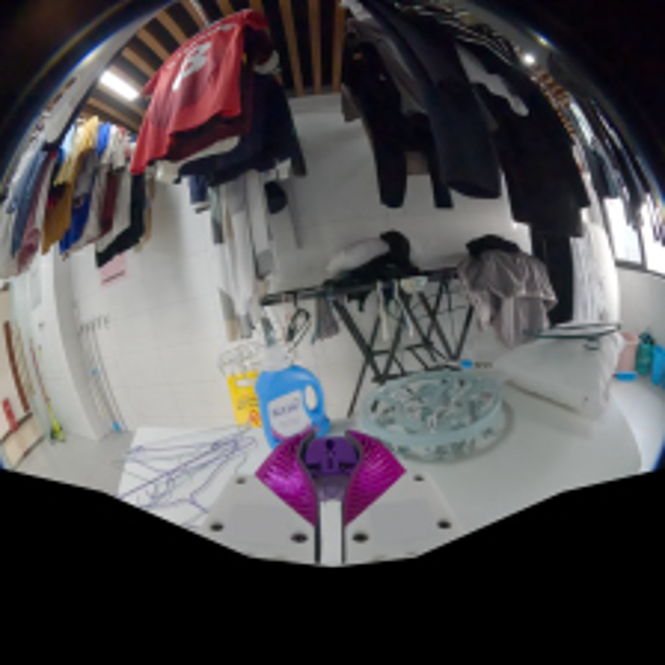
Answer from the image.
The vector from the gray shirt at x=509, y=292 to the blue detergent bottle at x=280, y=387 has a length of 1090 mm.
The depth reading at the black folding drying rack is 1608 mm.
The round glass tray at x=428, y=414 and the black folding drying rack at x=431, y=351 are 1168 mm apart.
